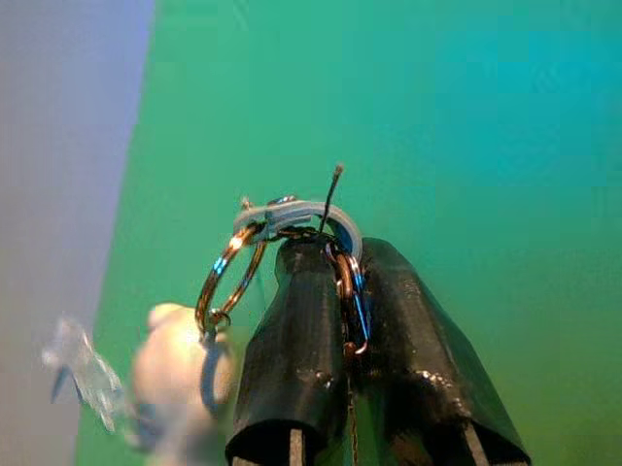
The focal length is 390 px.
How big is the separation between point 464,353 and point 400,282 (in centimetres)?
1.6

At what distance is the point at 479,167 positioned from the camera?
9.8 centimetres

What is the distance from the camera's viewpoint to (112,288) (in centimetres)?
16.5

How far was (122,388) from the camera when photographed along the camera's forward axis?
0.518 feet

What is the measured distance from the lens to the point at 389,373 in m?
0.061

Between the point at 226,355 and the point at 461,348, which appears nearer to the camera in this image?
the point at 461,348

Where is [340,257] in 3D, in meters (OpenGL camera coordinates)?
(0.006, -0.006, -0.088)

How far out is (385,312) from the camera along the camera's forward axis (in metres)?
0.067

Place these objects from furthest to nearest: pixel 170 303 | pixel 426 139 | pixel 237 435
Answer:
pixel 170 303 → pixel 426 139 → pixel 237 435

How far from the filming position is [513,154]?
95mm

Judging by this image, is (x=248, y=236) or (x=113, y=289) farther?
(x=113, y=289)

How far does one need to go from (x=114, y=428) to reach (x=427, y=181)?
0.159 meters

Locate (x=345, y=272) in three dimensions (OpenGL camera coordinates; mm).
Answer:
(7, -9, -84)

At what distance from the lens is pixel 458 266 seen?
9.4 cm

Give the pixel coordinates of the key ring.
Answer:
[225, 282]

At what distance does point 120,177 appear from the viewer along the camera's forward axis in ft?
0.544

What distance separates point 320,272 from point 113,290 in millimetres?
125
